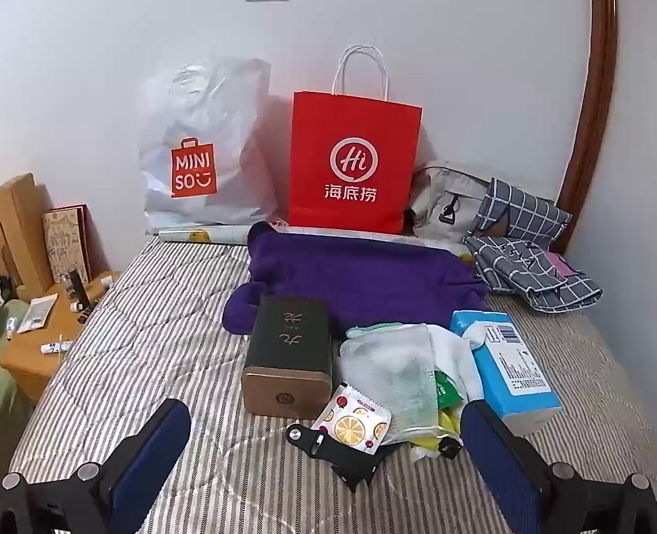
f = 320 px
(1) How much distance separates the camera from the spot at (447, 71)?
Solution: ~22.4 inches
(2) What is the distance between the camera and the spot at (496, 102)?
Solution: ~23.7 inches
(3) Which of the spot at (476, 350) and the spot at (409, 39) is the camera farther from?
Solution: the spot at (409, 39)
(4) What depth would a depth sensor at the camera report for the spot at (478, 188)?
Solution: ~23.0 inches
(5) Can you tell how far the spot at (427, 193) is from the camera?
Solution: ~24.5 inches
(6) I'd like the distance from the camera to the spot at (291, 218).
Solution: ~24.6 inches
